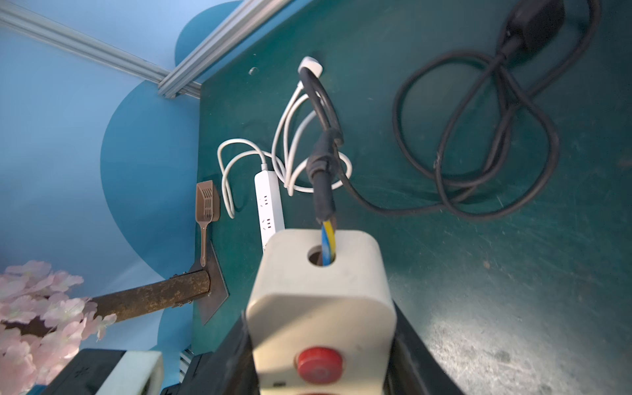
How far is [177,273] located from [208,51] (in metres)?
0.550

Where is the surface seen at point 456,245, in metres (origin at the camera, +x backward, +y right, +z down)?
(-0.252, 0.160, 0.063)

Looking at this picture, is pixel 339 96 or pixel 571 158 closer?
pixel 571 158

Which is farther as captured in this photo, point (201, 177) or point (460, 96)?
point (201, 177)

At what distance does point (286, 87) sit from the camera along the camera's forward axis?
44.0 centimetres

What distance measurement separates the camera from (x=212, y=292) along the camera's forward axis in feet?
1.795

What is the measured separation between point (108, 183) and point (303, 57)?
54.2 cm

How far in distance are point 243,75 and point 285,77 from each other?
15.6 centimetres

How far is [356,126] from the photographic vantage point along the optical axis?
340mm

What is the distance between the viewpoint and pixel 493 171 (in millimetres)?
231

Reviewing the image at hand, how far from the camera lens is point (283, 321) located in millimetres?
67

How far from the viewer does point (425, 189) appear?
0.903 ft

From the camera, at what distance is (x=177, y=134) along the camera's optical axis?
2.174 ft

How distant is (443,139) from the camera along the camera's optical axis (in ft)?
0.840

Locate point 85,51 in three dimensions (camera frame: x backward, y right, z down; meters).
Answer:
(-0.507, -0.530, -0.288)

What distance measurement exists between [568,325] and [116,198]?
80.3 centimetres

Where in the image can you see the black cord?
(323, 192)

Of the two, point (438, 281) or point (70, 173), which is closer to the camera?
point (438, 281)
